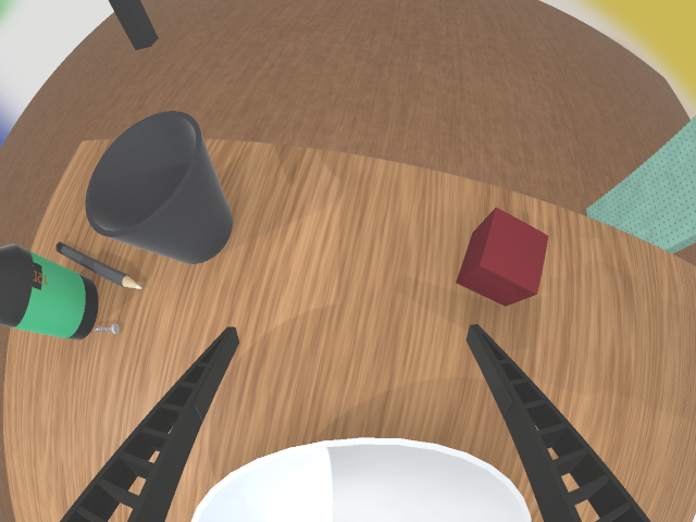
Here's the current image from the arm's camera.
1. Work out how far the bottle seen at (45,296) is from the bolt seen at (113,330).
56mm
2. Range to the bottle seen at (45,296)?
116mm
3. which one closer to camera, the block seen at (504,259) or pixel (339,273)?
the block seen at (504,259)
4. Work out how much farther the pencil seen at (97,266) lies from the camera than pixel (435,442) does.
24mm
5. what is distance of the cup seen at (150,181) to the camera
156mm
